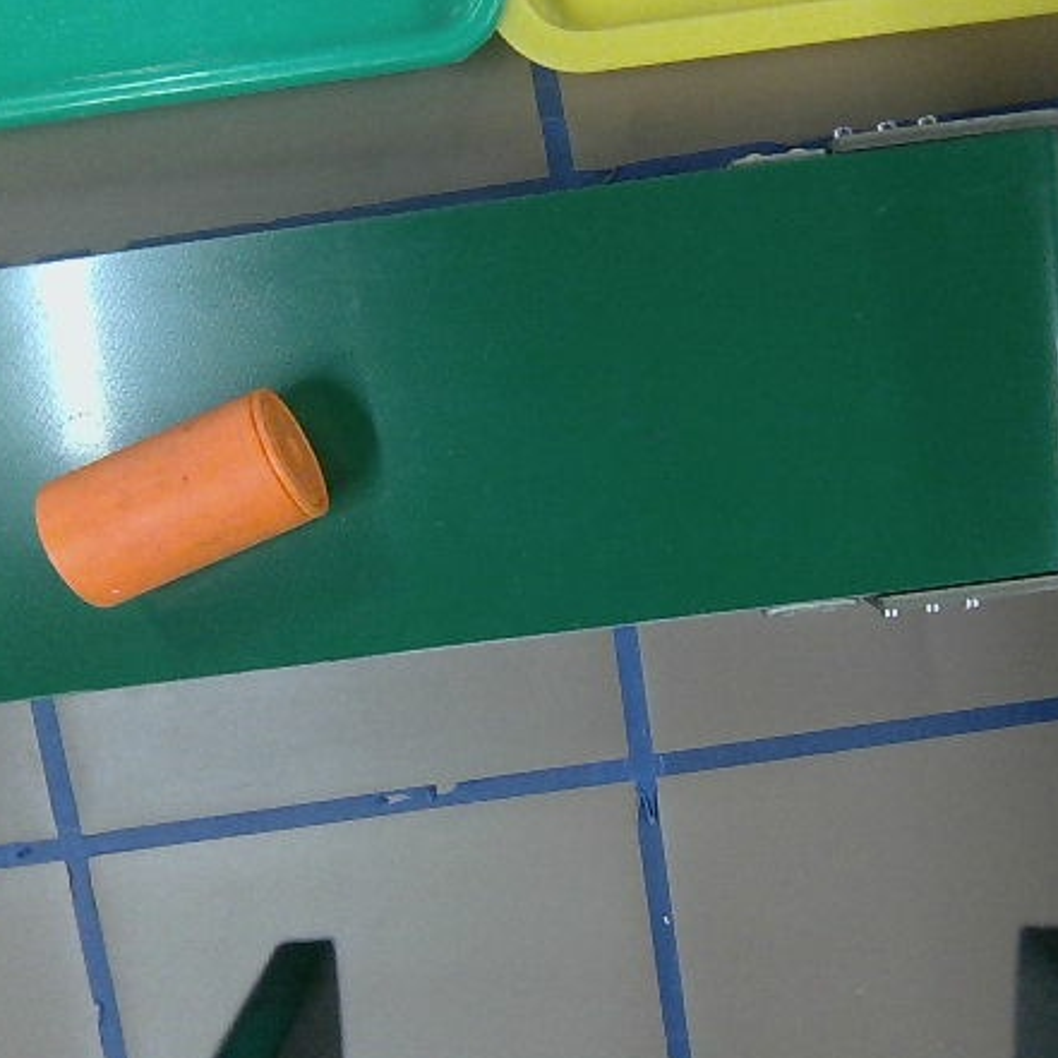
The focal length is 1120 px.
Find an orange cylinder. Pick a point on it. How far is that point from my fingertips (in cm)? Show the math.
Where the fingertips would meet: at (669, 958), depth ≈ 16.0 cm
Orange cylinder: at (224, 483), depth ≈ 36.1 cm
Forward = object depth - fingertip depth = 36.1 - 16.0 = 20.1 cm
Right of the fingertips ≈ -12.9 cm
Down from the fingertips ≈ -8.1 cm
Distance = √(forward² + right² + down²) = √(20.1² + (-12.9)² + (-8.1)²) = 25.2 cm
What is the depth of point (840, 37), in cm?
40.4
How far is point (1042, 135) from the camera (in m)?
0.37
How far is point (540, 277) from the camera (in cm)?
37.8
